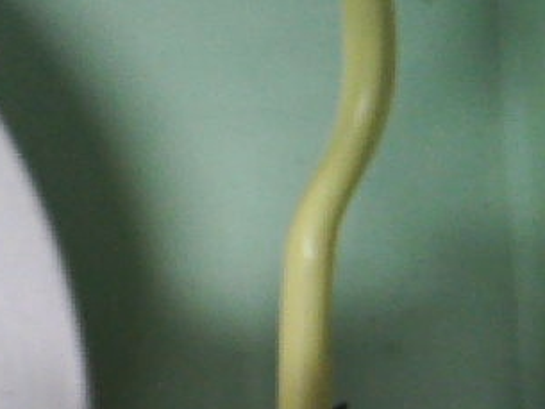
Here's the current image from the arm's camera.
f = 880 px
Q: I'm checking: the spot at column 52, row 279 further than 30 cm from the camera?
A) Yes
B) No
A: B
